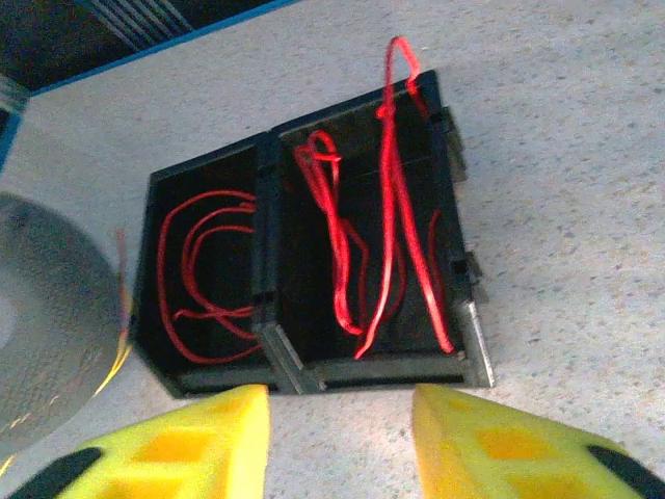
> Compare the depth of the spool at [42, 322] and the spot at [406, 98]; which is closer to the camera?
spot at [406, 98]
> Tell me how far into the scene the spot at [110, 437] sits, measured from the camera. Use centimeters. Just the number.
6.8
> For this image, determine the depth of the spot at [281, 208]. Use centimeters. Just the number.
26.6
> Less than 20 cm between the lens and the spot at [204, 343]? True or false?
false
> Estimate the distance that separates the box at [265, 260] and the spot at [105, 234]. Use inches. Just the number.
12.7
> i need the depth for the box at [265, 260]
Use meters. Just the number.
0.255
